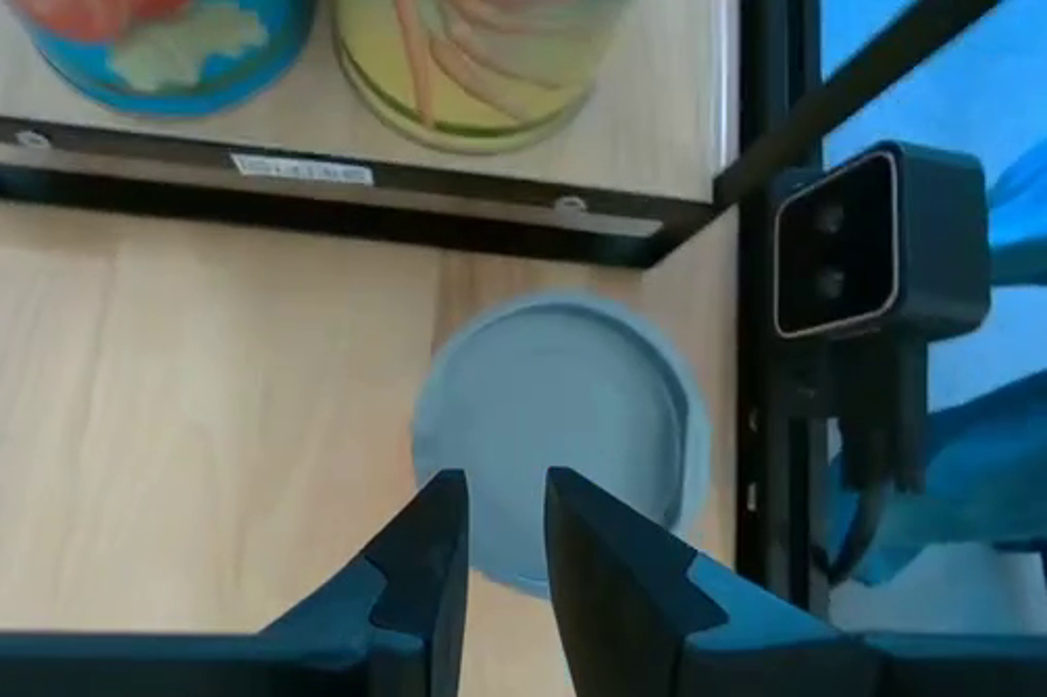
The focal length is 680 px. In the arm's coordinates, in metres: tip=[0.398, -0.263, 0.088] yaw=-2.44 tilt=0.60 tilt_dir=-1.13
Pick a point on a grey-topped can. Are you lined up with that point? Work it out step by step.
Grey-topped can: pixel (560, 435)
Spot straight below the gripper: (420, 517)
Offset right in the image ≈ 0.021 m
Offset up in the image ≈ 0.015 m
Image right, in the arm's axes = (cos(yaw), sin(yaw)) = (cos(-2.44), sin(-2.44)) = (-0.764, -0.645)
Image up, in the arm's axes = (-sin(yaw), cos(yaw)) = (0.645, -0.764)
Move = offset right × image right + offset up × image up = 0.021 × (-0.764, -0.645) + 0.015 × (0.645, -0.764) = (-0.006, -0.025) m
Target = tip + move = (0.398, -0.263) + (-0.006, -0.025) = (0.392, -0.288) m
Length of the move = √((-0.006)² + (-0.025)²) = 0.026 m
Lined up (within 0.02 m)? 0.026 ≥ 0.02, so no
